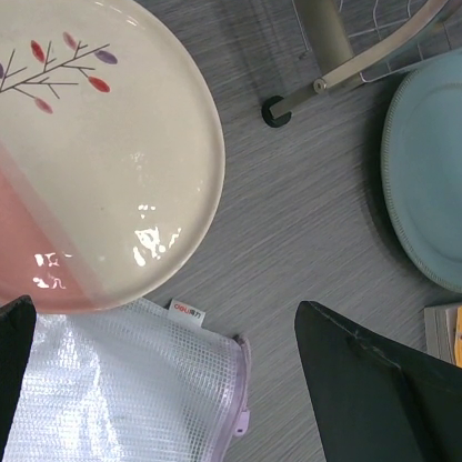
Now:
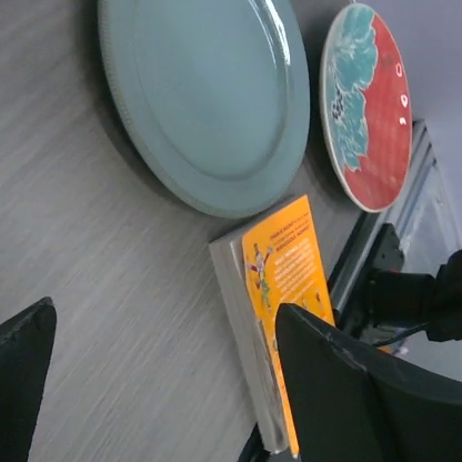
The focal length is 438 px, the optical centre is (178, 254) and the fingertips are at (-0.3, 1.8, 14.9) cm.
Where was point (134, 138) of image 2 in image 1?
[390, 209]
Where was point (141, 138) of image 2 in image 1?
[395, 211]
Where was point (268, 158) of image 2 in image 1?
out of view
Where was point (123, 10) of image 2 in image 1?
[400, 123]
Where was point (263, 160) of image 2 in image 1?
out of view
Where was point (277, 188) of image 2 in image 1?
out of view
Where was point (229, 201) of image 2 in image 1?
[451, 276]
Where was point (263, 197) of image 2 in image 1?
out of view
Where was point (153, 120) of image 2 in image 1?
[404, 201]
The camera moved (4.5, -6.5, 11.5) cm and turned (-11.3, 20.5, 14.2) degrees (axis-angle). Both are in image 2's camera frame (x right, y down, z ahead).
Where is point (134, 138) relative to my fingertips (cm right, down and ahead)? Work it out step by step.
Same point in image 1: (390, 209)
Lens distortion: small
With the camera's turn undone = (390, 209) rotated by (11.3, -20.5, -14.2) degrees = (199, 97)
Parallax in x = 199 - 134 = 65 px
Pixels from centre = 199 - 178 = 21 px
Depth = (focal length * move right - pixels from centre * move ahead) / parallax = (438 * 4.5 - 21 * 11.5) / 65 = (1971 - 241.5) / 65 = 1729.5 / 65 = 26.6 cm
Right of the camera = (x - centre x) * depth / focal length = (134 - 178) * 26.6 / 438 = -2.7 cm
Down from the camera = (y - centre y) * depth / focal length = (138 - 254) * 26.6 / 438 = -7.0 cm
From the fingertips = (right, down, depth) - fingertips = (-2.7, -7.0, 26.6) - (-0.3, 1.8, 14.9) = (-2.4, -8.8, 11.7) cm
Between the fingers? no
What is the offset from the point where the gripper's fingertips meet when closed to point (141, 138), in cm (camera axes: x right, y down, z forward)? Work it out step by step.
Same point in image 1: (395, 211)
Lens distortion: small
With the camera's turn undone = (395, 211) rotated by (11.3, -20.5, -14.2) degrees = (203, 98)
Parallax in x = 203 - 141 = 62 px
Pixels from centre = 203 - 178 = 25 px
Depth = (focal length * move right - pixels from centre * move ahead) / parallax = (438 * 4.5 - 25 * 11.5) / 62 = (1971 - 287.5) / 62 = 1683.5 / 62 = 27.2 cm
Right of the camera = (x - centre x) * depth / focal length = (141 - 178) * 27.2 / 438 = -2.3 cm
Down from the camera = (y - centre y) * depth / focal length = (138 - 254) * 27.2 / 438 = -7.2 cm
From the fingertips = (right, down, depth) - fingertips = (-2.3, -7.2, 27.2) - (-0.3, 1.8, 14.9) = (-2.0, -9.0, 12.3) cm
Between the fingers? no
